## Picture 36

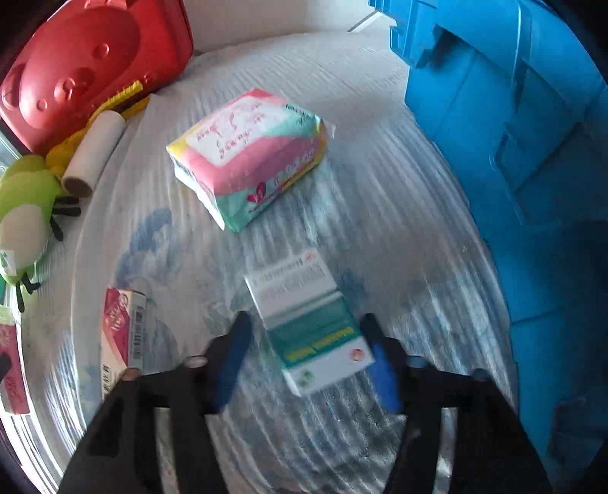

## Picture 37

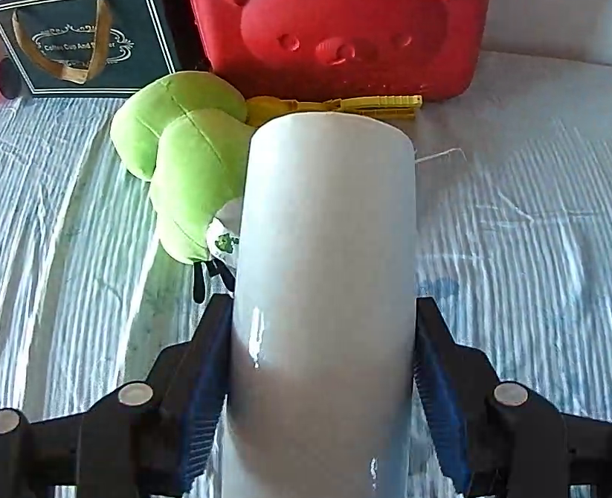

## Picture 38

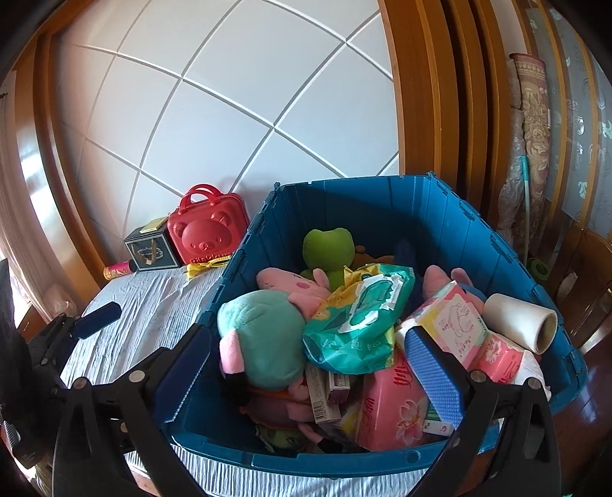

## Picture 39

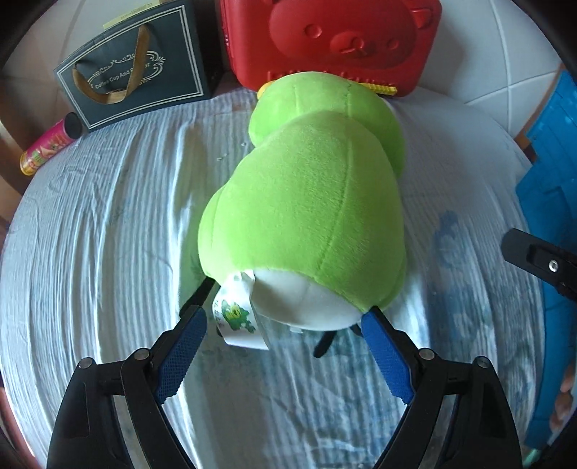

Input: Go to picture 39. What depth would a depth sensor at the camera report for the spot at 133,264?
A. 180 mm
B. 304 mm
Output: A.
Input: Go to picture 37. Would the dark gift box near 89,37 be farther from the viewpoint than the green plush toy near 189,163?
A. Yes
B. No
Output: A.
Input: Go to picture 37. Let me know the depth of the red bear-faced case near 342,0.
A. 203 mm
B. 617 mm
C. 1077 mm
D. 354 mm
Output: D.
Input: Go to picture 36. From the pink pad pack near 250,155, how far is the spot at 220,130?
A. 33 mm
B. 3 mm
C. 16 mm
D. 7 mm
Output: A.
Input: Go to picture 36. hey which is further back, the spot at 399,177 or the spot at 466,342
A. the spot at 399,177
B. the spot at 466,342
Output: A.
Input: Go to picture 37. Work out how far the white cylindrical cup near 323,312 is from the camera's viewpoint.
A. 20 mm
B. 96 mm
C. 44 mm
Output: B.
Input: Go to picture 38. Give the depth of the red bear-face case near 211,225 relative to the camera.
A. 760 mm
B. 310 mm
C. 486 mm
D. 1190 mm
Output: A.
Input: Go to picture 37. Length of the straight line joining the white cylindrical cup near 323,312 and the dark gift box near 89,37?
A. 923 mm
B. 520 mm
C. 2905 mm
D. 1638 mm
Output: B.
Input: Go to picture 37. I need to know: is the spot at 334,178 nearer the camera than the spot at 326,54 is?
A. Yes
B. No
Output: A.
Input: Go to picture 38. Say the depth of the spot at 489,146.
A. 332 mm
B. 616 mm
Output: B.
